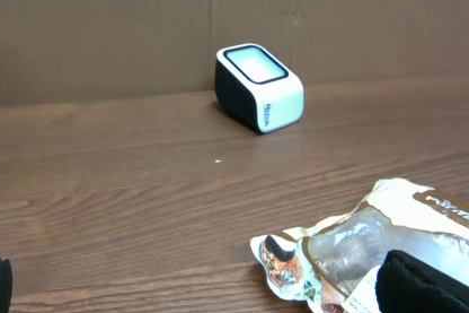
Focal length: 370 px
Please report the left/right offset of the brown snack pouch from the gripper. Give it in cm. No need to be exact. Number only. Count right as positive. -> 11
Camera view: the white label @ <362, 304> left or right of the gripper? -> right
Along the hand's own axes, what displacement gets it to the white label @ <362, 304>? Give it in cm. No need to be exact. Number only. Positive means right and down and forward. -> (12, 13, 10)
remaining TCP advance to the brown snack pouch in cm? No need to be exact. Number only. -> 14
